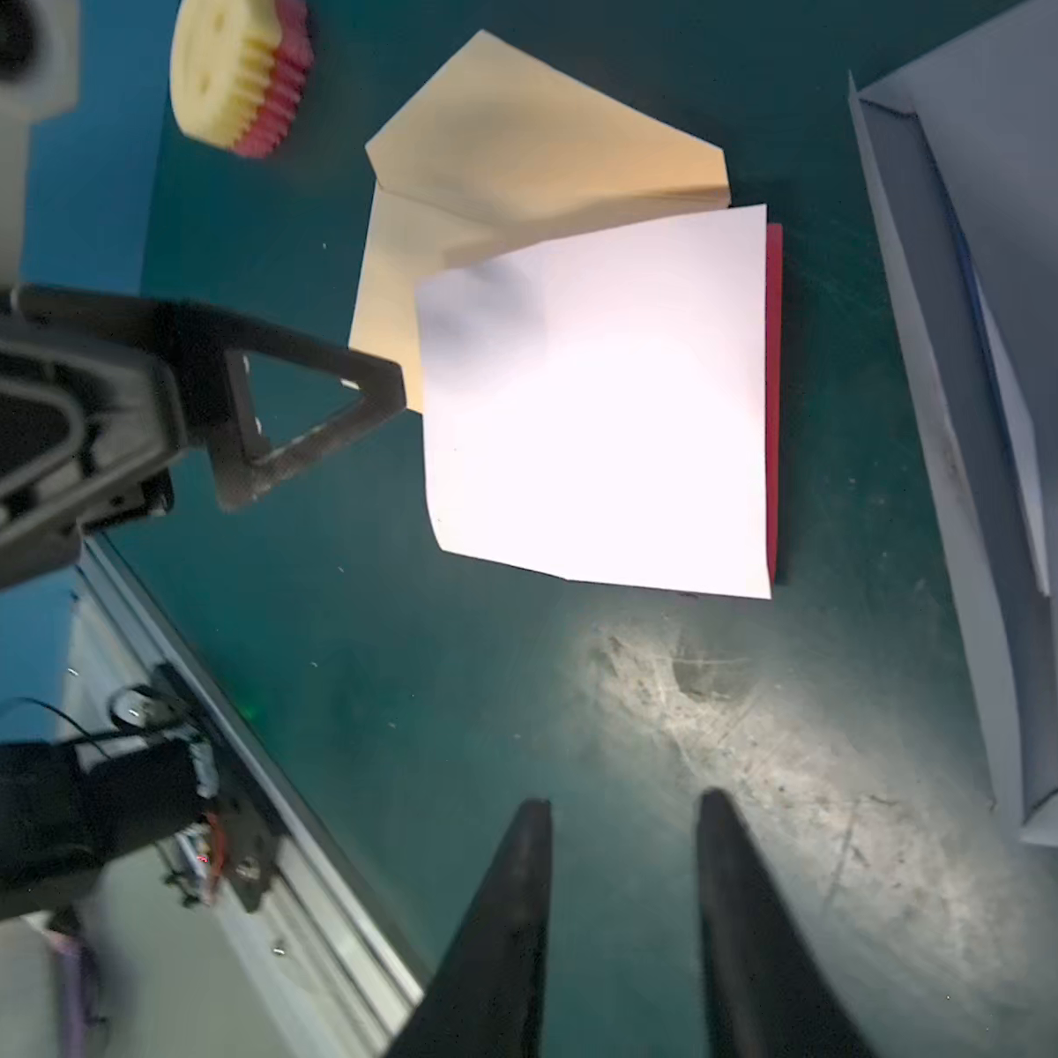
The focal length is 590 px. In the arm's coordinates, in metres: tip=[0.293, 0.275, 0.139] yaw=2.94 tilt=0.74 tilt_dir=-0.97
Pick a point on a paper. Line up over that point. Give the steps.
Paper: at (590, 339)
Where the gripper would land: (816, 666)
Error right in the image ≈ -0.092 m
Error up in the image ≈ 0.116 m
Image right, in the arm's axes = (cos(yaw), sin(yaw)) = (cos(2.94), sin(2.94)) = (-0.980, 0.200)
Image up, in the arm's axes = (-sin(yaw), cos(yaw)) = (-0.200, -0.980)
Move = error right * image right + error up * image up = -0.092 * (-0.980, 0.200) + 0.116 * (-0.200, -0.980) = (0.067, -0.132) m
New position = tip + move = (0.293, 0.275) + (0.067, -0.132) = (0.360, 0.143) m
Distance to move = sqrt(0.067^2 + (-0.132)^2) = 0.148 m
Lined up before the move (within 0.02 m)? 0.148 >= 0.02, so no
